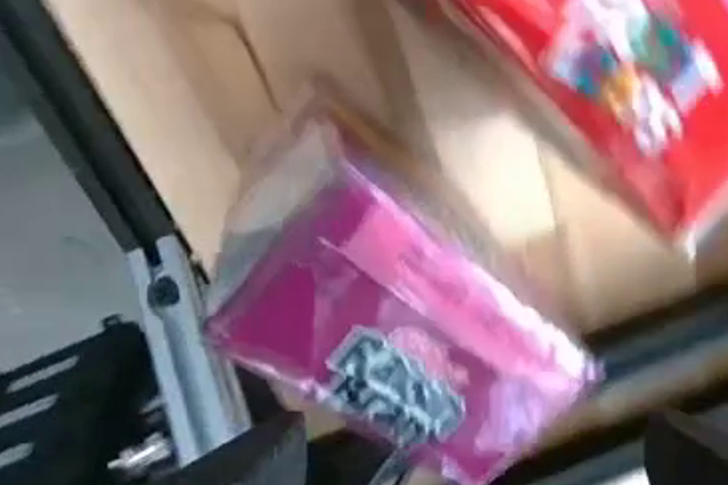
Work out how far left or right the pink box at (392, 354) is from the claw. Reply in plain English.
Centering the tool tip on the pink box at (392, 354) calls for a sideways translation of 1.7 cm left.

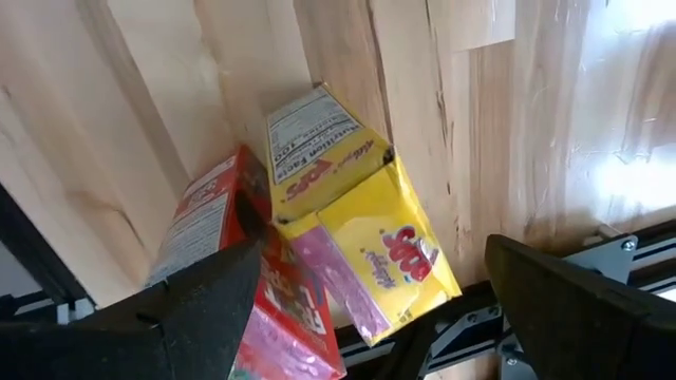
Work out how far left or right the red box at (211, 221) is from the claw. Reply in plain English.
Centering the tool tip on the red box at (211, 221) calls for a sideways translation of 6.4 cm left.

